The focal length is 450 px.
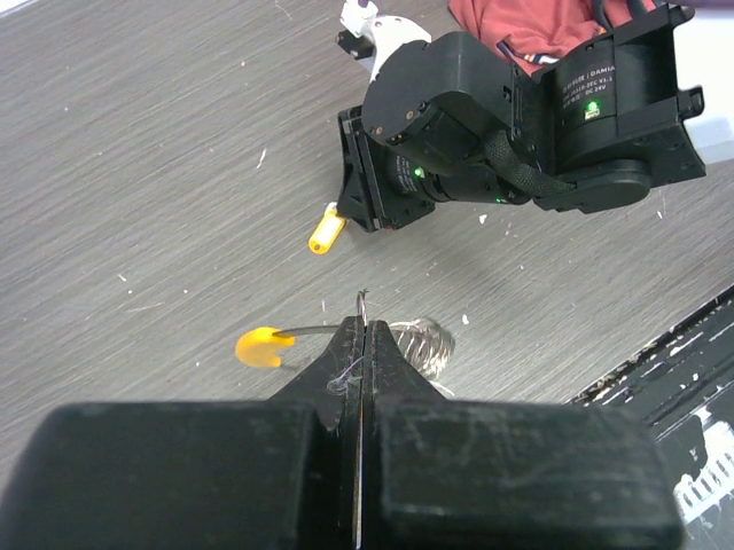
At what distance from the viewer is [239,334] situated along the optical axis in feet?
1.418

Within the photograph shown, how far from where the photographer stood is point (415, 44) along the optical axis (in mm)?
228

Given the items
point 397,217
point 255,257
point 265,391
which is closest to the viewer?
point 397,217

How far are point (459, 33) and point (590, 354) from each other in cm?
33.1

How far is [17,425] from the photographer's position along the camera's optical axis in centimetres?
41.3

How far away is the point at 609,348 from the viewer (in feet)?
1.397

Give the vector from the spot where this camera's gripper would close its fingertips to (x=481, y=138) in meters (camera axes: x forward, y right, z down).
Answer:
(0.082, 0.061, -0.089)

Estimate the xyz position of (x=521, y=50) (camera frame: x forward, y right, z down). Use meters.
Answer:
(0.466, 0.161, -0.237)

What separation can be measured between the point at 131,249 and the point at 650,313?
521 mm

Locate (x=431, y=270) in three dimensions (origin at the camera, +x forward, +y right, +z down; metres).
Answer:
(0.446, 0.064, -0.006)

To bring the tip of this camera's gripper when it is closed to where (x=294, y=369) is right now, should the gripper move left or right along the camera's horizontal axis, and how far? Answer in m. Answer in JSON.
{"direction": "left", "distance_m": 0.067}

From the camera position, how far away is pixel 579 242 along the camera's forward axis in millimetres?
452

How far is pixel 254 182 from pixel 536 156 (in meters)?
0.317

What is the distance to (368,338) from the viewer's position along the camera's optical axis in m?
0.122

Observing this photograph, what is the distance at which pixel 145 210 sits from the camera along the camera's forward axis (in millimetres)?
464

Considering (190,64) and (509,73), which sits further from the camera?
(190,64)

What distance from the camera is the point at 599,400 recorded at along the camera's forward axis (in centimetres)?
41.4

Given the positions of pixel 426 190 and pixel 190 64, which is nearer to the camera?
pixel 426 190

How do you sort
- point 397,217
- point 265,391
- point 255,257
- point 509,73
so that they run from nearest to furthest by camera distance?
point 509,73 < point 397,217 < point 265,391 < point 255,257

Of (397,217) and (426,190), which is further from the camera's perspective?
(397,217)

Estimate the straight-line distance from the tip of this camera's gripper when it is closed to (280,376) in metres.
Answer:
0.294

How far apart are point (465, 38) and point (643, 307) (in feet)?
1.138

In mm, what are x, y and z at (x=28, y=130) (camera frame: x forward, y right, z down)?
(487, -373, -161)

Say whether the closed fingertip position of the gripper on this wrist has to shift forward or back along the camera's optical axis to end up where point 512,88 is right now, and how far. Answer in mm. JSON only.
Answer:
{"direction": "forward", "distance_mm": 79}

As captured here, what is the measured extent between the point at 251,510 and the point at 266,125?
1.643 feet

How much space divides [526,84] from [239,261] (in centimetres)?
31.3

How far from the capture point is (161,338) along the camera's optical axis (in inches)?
16.99
